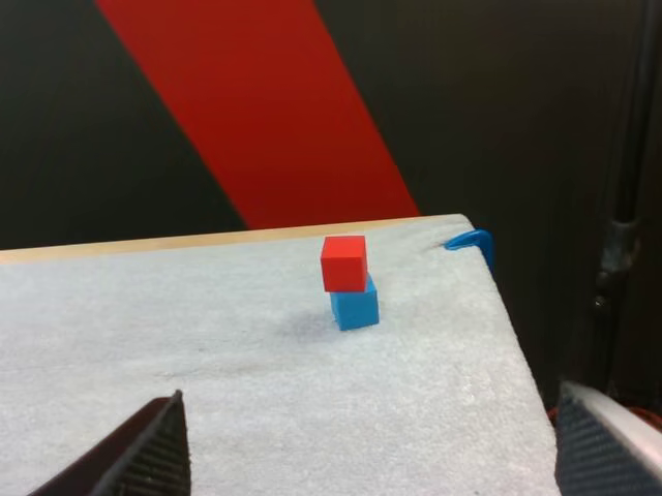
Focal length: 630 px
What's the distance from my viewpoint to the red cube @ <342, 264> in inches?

23

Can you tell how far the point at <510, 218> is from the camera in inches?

45

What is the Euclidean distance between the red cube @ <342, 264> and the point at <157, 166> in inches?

24

